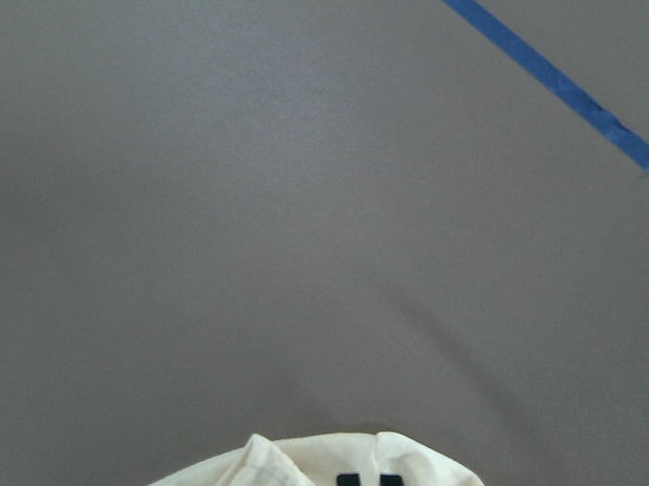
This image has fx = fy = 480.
Input: distance from camera to the surface at x=170, y=448 (millimeters)? A rough figure will do. Return JSON.
Output: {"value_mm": 209}
Input: Distance, the surface at x=119, y=88 to the surface at x=117, y=240 (millimeters)? A rough figure will do. Return JSON.
Output: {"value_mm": 76}
Input: how far away is the surface at x=325, y=134 from the camera in this shot
Answer in millimeters. A rough figure will do. Return JSON.
Output: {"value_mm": 226}
Input: I want to know how far the surface at x=158, y=90 is from the camera. Answer in millimeters. A rough figure will do. Return JSON.
Output: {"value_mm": 237}
